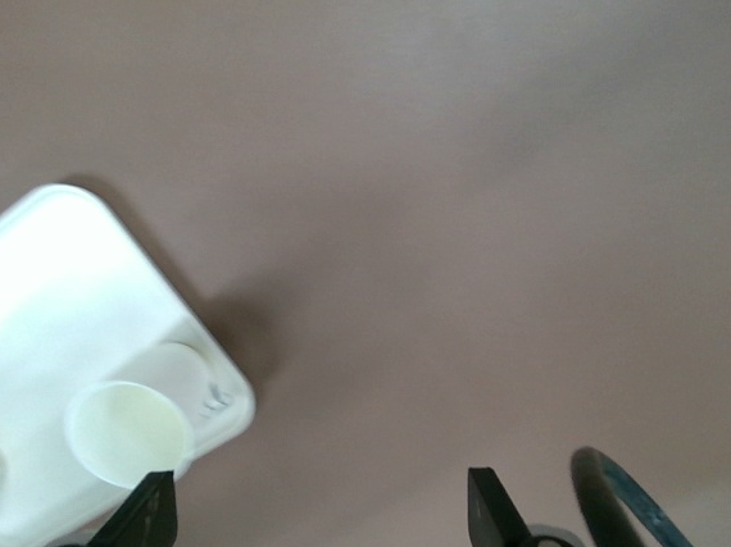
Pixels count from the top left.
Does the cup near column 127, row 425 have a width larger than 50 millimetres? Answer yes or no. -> yes
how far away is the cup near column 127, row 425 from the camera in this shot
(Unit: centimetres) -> Roughly 30.7 centimetres from the viewpoint.
